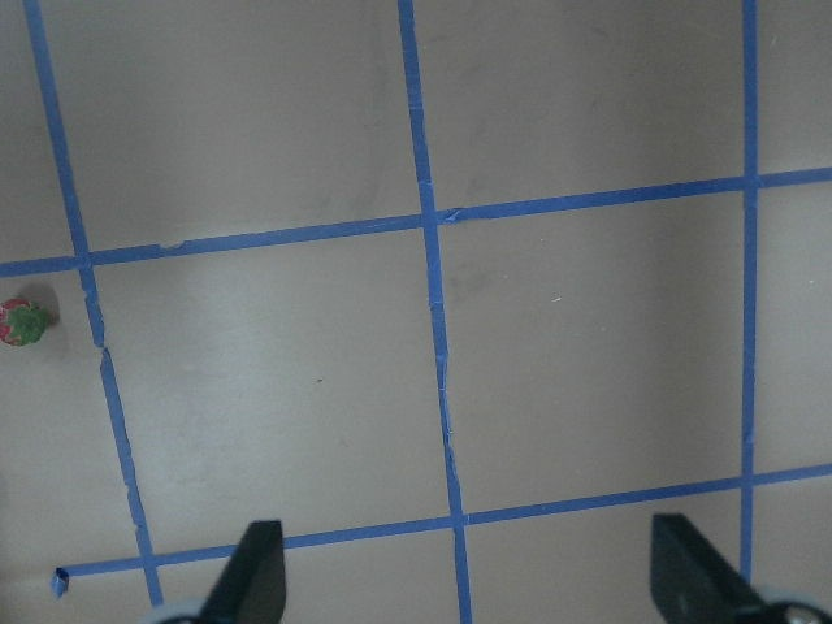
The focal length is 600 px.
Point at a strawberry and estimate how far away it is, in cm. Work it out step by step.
Position in the image: (24, 321)
Endpoints: (25, 299), (25, 343)
Span in pixels = 343 - 299 = 44 px
Actual span ≈ 3.0 cm
Distance = focal length · actual span / span in pixels = 600 · 3.0 / 44 = 40.9 cm
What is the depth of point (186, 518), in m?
0.47
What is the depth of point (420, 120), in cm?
41.8
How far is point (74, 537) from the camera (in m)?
0.46
